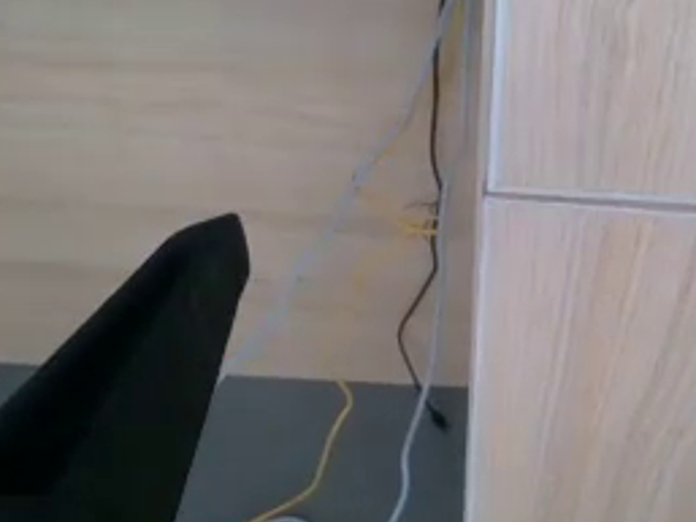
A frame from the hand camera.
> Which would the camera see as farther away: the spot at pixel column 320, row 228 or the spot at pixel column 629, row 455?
spot at pixel column 320, row 228
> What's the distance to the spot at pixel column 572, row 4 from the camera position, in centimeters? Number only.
31.1
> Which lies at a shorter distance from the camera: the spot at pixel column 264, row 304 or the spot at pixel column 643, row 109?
spot at pixel column 643, row 109
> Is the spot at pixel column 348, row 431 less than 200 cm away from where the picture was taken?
yes
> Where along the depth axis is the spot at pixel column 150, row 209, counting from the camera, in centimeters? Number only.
112.7
